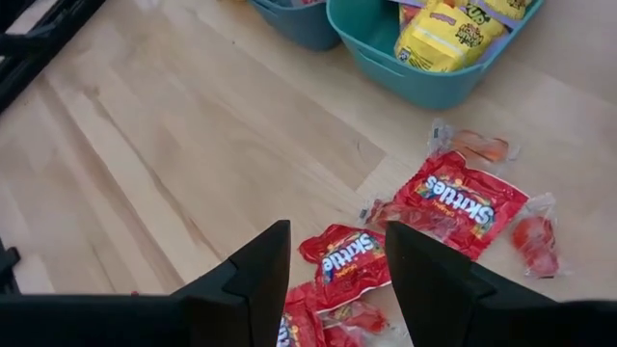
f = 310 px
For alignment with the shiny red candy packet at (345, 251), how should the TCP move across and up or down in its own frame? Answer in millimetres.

right by 20 mm, down by 99 mm

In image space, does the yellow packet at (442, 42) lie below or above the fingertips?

above

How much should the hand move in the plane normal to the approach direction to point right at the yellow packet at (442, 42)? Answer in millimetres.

right by 107 mm, up by 69 mm

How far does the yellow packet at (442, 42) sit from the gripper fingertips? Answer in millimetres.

242 mm

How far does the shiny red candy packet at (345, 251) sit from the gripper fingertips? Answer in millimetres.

168 mm

